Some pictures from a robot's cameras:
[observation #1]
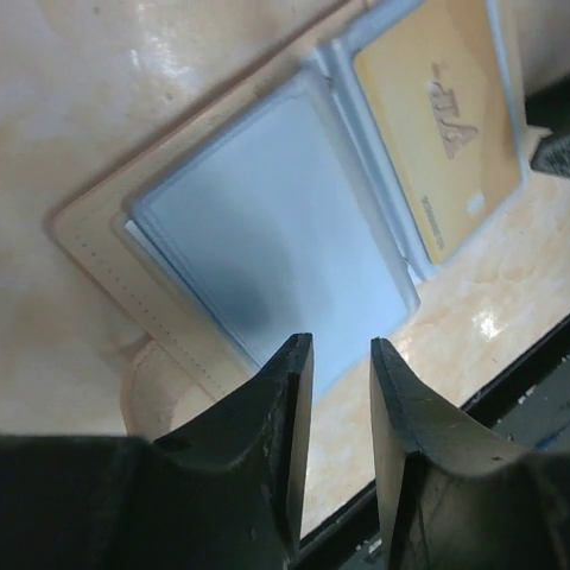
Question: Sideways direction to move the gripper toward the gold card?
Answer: right

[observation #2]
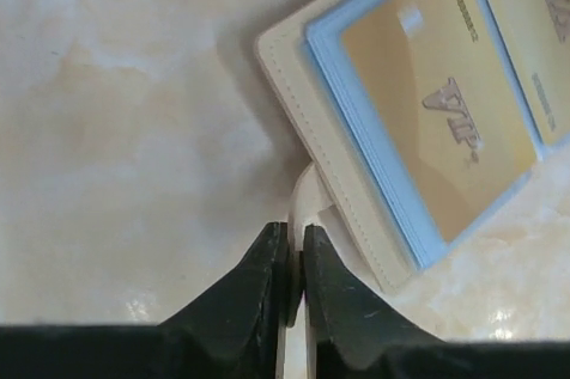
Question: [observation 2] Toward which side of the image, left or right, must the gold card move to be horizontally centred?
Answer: left

